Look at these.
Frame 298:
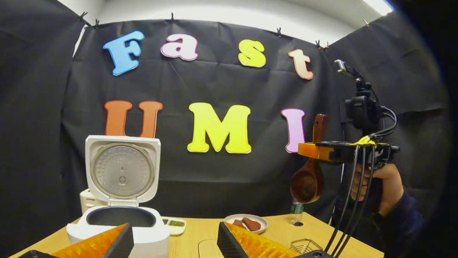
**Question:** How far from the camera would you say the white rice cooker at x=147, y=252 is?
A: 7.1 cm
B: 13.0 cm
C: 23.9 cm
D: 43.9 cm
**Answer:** C

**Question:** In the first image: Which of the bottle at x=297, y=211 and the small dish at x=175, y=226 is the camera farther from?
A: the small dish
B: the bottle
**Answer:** B

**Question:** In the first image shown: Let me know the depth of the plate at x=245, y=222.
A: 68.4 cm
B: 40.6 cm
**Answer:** A

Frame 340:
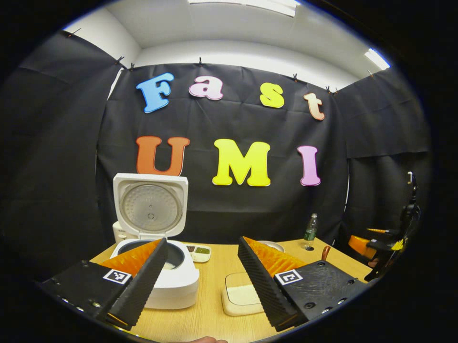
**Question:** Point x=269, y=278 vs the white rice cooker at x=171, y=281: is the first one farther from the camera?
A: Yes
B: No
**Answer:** B

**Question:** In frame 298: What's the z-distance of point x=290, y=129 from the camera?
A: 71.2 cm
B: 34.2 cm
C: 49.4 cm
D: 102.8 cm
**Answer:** D

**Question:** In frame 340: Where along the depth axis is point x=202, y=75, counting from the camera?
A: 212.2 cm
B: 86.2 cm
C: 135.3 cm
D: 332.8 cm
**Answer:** B

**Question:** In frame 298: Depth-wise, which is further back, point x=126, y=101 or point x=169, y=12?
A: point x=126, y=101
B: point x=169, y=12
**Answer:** B

